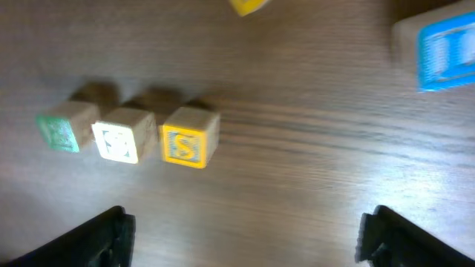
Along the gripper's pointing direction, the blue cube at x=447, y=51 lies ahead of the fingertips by 3.7 centimeters.
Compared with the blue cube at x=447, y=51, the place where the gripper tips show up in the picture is lower.
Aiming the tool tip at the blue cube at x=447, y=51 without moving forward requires 9.1 centimeters to the right and 6.0 centimeters up.
